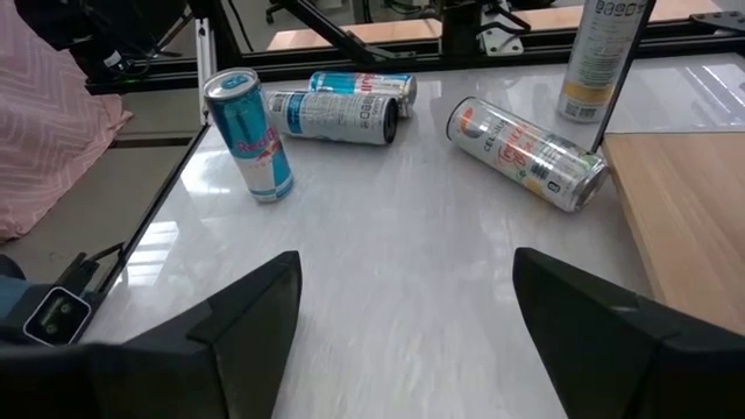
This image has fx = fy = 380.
The forward offset of the can at <533, 156> from the gripper's fingertips along the approach axis is 10 inches.
With the gripper as reference, the blue-and-silver canned beverage at <361, 83> sits to the left.
The blue-and-silver canned beverage at <361, 83> lies ahead of the gripper tips, along the gripper axis, by 15 inches.
Measured against the claw, the can at <533, 156> lies right.
